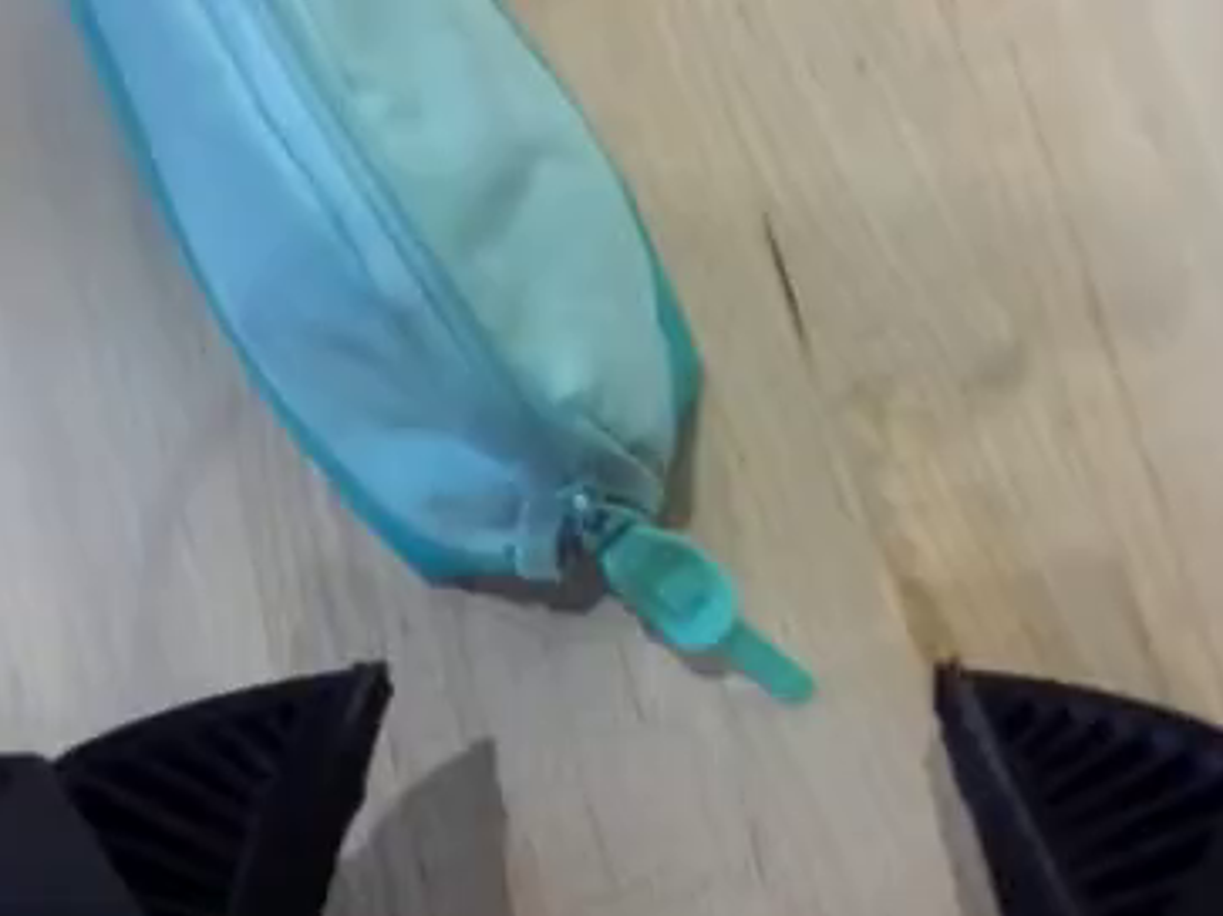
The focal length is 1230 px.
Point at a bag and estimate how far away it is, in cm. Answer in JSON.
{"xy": [392, 200], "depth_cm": 19.6}
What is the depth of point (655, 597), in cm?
24.0
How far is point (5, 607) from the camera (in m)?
0.28
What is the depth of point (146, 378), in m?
0.29
